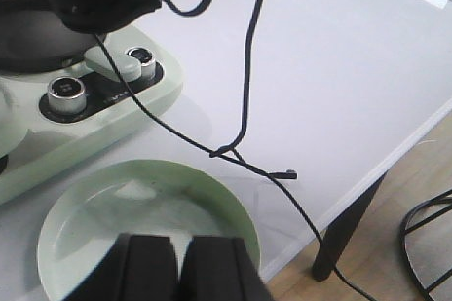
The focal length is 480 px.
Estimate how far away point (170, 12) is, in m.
0.668
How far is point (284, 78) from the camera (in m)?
0.598
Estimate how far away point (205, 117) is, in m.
0.539
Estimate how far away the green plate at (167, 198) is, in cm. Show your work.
True size ≈ 17.9 cm
Edges: (39, 241), (241, 205)
Size in pixels = sqrt((241 - 39)^2 + (241 - 205)^2) = 205 px
Distance = focal length * true size / size in pixels = 480 * 17.9 / 205 = 41.9 cm
